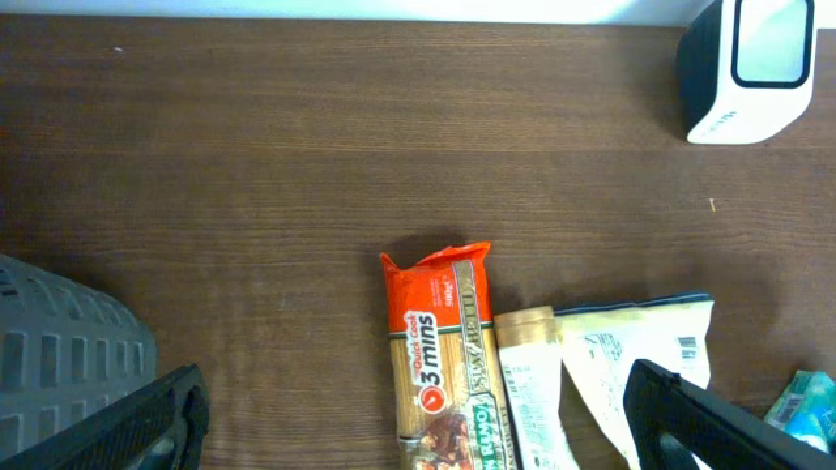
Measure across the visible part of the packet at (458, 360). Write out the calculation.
True size ≈ 7.8 cm
Edge pixels: (394, 367), (495, 356)
Size in pixels = sqrt((495 - 394)^2 + (367 - 356)^2) = 102 px
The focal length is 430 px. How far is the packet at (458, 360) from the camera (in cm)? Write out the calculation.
Distance from the camera = focal length * true size / size in pixels = 430 * 7.8 / 102 = 32.9 cm
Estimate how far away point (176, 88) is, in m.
0.401
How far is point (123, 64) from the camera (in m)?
0.403
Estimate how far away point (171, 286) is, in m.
0.355
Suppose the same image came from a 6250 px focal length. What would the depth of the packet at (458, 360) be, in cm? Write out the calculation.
Distance from the camera = focal length * true size / size in pixels = 6250 * 7.8 / 102 = 477.9 cm
